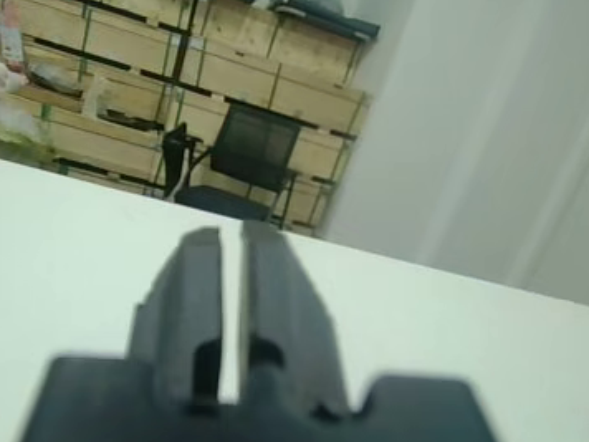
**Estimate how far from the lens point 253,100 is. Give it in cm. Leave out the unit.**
264

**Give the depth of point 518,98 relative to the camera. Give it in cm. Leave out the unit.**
277

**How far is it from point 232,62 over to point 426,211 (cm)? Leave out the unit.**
130

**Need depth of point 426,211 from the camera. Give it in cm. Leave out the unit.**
282

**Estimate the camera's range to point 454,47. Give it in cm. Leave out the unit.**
266

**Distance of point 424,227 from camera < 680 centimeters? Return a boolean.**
True

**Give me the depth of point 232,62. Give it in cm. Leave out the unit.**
257

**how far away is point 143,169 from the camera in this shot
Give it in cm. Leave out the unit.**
246

